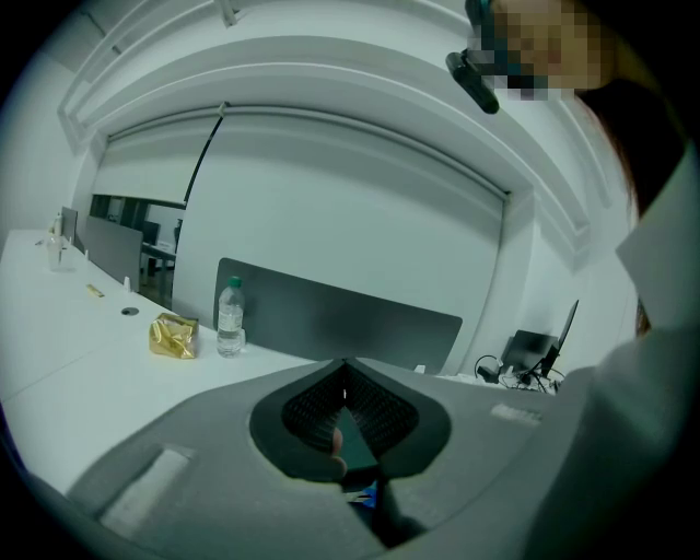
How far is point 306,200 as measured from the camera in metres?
0.682

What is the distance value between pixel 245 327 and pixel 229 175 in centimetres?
73.2

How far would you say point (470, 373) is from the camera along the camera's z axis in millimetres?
771

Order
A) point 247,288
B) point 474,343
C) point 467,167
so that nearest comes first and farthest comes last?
point 247,288
point 467,167
point 474,343

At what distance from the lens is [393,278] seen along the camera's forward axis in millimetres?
752

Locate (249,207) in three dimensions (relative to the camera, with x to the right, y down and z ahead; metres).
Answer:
(-0.449, -0.325, 0.659)

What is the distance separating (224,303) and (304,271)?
388 mm

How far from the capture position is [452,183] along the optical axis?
2.404 ft

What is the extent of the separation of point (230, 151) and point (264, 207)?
15.88 inches

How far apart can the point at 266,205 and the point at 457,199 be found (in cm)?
96.7

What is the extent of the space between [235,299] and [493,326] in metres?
1.187

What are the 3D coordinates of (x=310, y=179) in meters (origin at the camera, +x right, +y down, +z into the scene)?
(-0.171, -0.444, 0.673)

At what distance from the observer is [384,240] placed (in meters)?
0.730

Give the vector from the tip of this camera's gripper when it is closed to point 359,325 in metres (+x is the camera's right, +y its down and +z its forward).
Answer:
(0.026, 0.087, 0.365)

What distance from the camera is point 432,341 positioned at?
0.509 m

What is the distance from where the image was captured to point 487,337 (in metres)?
0.752

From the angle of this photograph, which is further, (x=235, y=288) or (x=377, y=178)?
(x=377, y=178)

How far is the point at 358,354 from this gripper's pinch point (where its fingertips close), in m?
0.425

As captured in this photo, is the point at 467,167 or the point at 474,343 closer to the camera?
the point at 467,167

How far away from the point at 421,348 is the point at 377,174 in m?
0.761

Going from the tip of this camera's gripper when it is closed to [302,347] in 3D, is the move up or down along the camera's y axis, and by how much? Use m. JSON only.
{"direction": "down", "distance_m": 0.159}

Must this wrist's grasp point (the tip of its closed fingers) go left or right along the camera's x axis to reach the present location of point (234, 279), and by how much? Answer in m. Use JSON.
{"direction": "left", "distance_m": 0.293}

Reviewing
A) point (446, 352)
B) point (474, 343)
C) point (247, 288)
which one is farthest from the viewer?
point (474, 343)

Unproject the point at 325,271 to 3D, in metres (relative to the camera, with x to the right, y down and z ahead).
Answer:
(-0.099, -0.027, 0.721)

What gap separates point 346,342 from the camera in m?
0.481

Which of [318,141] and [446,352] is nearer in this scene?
[446,352]

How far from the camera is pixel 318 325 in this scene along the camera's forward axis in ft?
1.527
